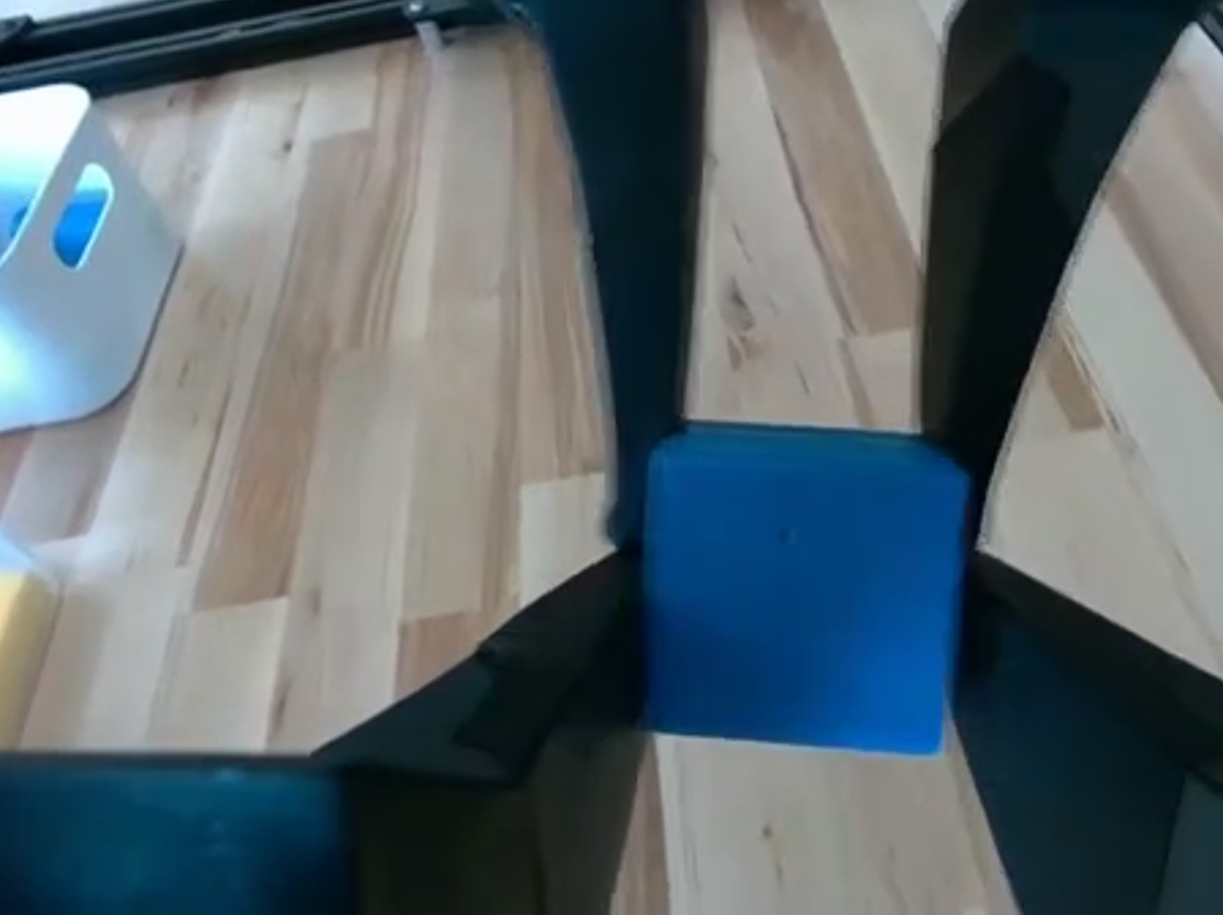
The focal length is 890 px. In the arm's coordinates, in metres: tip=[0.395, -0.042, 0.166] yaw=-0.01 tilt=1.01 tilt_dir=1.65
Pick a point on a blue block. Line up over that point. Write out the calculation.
Blue block: pixel (807, 518)
Spot straight below the gripper: (812, 586)
Error right in the picture ≈ 0.001 m
Error up in the picture ≈ -0.004 m
Picture right, in the arm's axes = (cos(yaw), sin(yaw)) = (cos(-0.01), sin(-0.01)) = (1.000, -0.010)
Picture up, in the arm's axes = (-sin(yaw), cos(yaw)) = (0.010, 1.000)
Move = error right × picture right + error up × picture up = 0.001 × (1.000, -0.010) + (-0.004) × (0.010, 1.000) = (0.001, -0.004) m
New position = tip + move = (0.395, -0.042) + (0.001, -0.004) = (0.396, -0.046) m
Length of the move = √(0.001² + (-0.004)²) = 0.004 m
Lined up already (within 0.02 m)? 0.004 < 0.02, so yes
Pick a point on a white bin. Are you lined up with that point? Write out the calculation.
White bin: pixel (31, 358)
Spot straight below the gripper: (812, 586)
Error right in the picture ≈ -0.317 m
Error up in the picture ≈ 0.191 m
Picture right, in the arm's axes = (cos(yaw), sin(yaw)) = (cos(-0.01), sin(-0.01)) = (1.000, -0.010)
Picture up, in the arm's axes = (-sin(yaw), cos(yaw)) = (0.010, 1.000)
Move = error right × picture right + error up × picture up = -0.317 × (1.000, -0.010) + 0.191 × (0.010, 1.000) = (-0.315, 0.194) m
New position = tip + move = (0.395, -0.042) + (-0.315, 0.194) = (0.080, 0.152) m
Length of the move = √((-0.315)² + 0.194²) = 0.370 m
Lined up (within 0.02 m)? 0.370 ≥ 0.02, so no
